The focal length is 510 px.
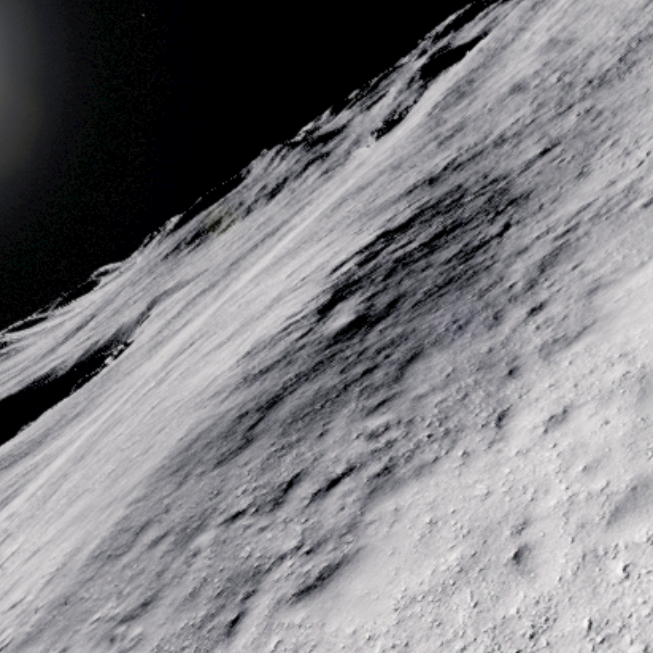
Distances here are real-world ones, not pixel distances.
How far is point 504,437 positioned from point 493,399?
121 centimetres

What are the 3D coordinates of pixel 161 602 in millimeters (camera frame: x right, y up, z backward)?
(-2711, -4450, -8950)

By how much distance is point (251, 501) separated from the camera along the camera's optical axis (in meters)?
10.2

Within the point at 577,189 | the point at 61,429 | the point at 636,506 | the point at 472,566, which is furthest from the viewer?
the point at 61,429

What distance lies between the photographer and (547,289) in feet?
37.5

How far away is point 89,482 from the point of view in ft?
64.0

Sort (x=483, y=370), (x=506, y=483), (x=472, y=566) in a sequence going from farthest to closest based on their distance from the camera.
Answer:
(x=483, y=370) → (x=506, y=483) → (x=472, y=566)

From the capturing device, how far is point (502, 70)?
201ft

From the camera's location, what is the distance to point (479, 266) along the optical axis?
15279mm

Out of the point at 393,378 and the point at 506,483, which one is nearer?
the point at 506,483

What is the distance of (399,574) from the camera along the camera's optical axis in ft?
21.4

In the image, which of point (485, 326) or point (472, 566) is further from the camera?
point (485, 326)

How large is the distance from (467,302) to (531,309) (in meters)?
2.38

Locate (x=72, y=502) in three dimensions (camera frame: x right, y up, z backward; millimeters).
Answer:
(-8972, -6074, -18803)

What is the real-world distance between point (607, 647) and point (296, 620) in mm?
3806

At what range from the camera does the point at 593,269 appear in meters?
11.0

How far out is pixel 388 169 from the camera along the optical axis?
48.6 m

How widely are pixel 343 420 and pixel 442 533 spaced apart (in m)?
4.63

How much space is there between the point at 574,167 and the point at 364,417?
13975mm

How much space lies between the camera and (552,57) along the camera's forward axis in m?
44.7

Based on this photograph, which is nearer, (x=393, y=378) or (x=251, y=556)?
(x=251, y=556)

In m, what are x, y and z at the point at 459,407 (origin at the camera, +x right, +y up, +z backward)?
(2.35, -1.37, -9.22)

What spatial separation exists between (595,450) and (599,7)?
5992cm
